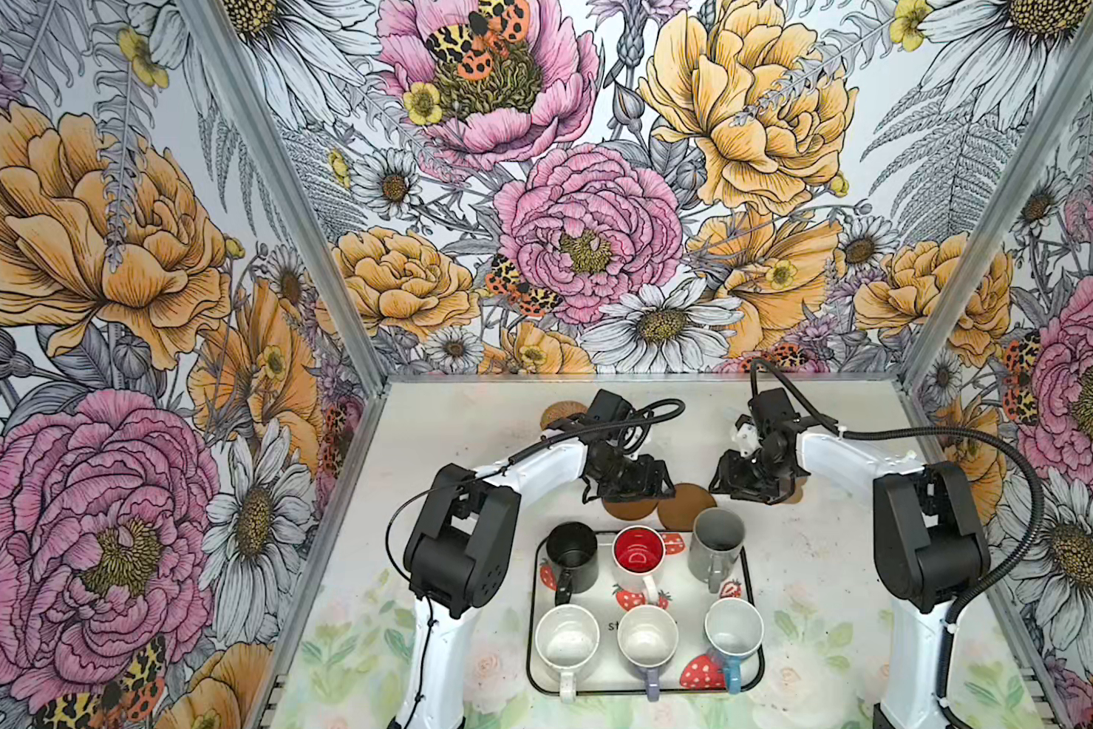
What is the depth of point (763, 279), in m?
1.100
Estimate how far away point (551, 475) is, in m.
0.677
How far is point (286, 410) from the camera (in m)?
0.955
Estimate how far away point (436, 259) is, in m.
1.061
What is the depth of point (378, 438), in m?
1.146
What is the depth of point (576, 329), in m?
1.193
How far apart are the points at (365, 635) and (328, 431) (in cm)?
41.9
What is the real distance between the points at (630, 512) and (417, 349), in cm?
60.8
